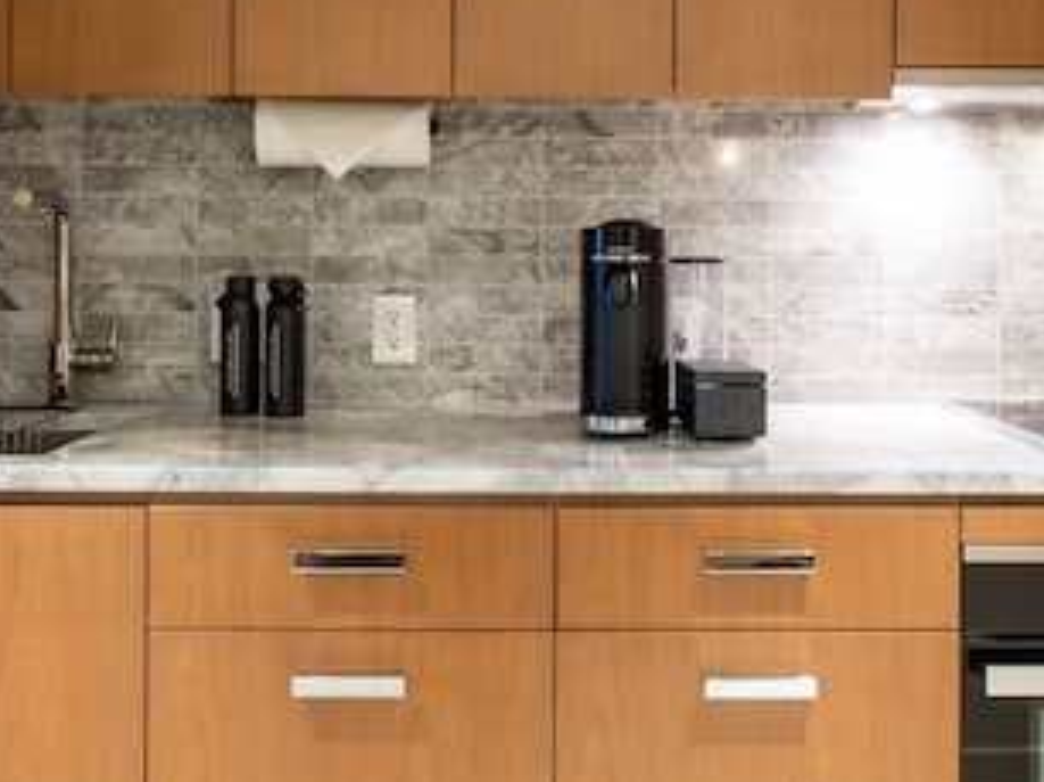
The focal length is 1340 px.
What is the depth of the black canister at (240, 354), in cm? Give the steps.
Edges: (237, 274), (241, 417)
Physical size ≈ 25.6 cm
Size in pixels = √((241 − 237)² + (417 − 274)²) = 143 px
Depth = focal length × physical size ÷ size in pixels = 1340 × 25.6 ÷ 143 = 239.9 cm
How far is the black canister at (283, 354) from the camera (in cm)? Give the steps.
Edges: (285, 274), (285, 418)
Physical size ≈ 25.8 cm
Size in pixels = 418 − 274 = 144 px
Depth = focal length × physical size ÷ size in pixels = 1340 × 25.8 ÷ 144 = 240.1 cm
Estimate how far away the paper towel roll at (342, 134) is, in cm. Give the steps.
Edges: (253, 138), (430, 141)
Physical size ≈ 30.5 cm
Size in pixels = √((430 − 253)² + (141 − 138)²) = 177 px
Depth = focal length × physical size ÷ size in pixels = 1340 × 30.5 ÷ 177 = 230.9 cm
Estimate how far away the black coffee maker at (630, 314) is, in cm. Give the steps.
Edges: (624, 218), (623, 437)
Physical size ≈ 34.8 cm
Size in pixels = √((624 − 623)² + (437 − 218)²) = 219 px
Depth = focal length × physical size ÷ size in pixels = 1340 × 34.8 ÷ 219 = 212.9 cm
